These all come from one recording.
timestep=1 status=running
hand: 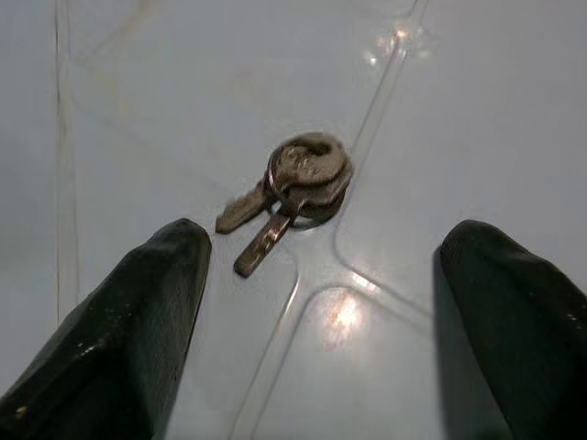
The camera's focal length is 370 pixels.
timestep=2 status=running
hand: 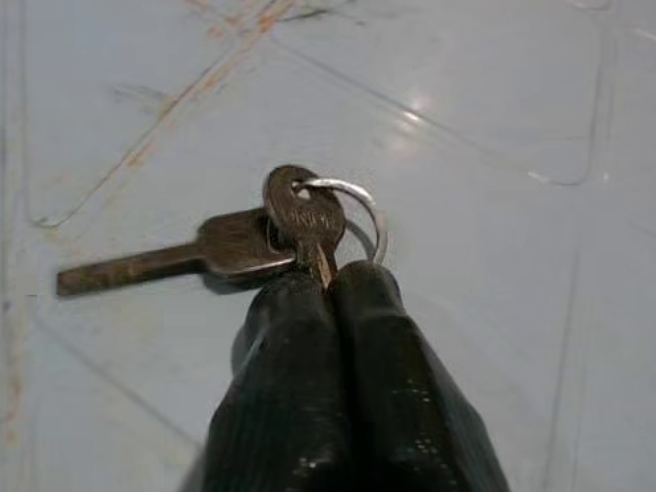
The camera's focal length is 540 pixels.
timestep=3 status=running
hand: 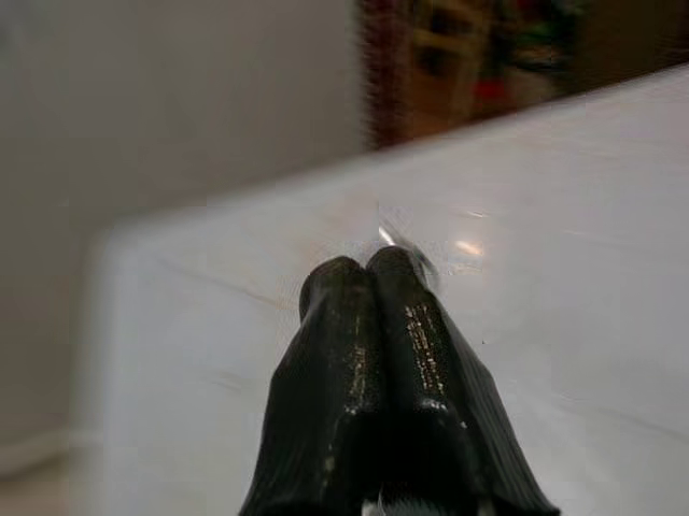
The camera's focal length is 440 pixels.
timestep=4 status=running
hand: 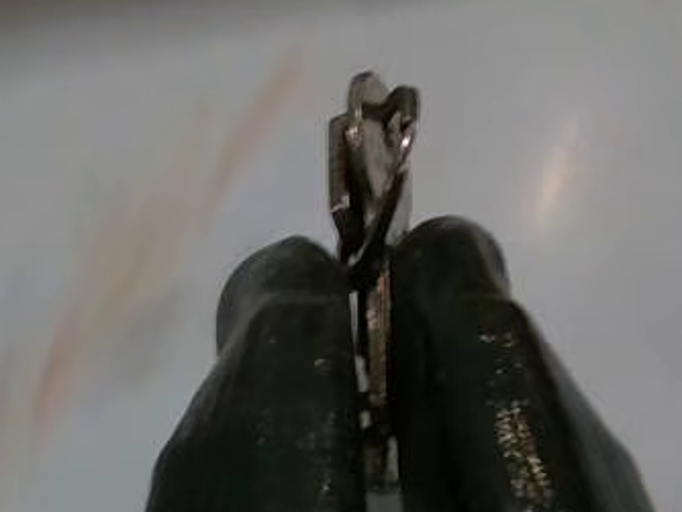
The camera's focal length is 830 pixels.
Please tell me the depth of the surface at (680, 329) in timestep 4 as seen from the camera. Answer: 143 millimetres
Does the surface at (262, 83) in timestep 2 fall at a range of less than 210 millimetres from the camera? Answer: Yes
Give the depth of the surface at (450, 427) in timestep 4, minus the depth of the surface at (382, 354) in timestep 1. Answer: -27 millimetres
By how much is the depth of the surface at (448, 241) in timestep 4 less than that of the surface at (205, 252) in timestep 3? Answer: 172 millimetres
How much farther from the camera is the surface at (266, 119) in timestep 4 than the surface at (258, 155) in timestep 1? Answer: 67 millimetres
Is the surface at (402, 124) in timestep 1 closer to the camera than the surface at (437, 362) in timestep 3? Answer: No
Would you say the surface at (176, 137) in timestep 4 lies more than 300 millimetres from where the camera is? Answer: No
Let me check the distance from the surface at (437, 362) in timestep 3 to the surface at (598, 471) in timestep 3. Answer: 119 millimetres
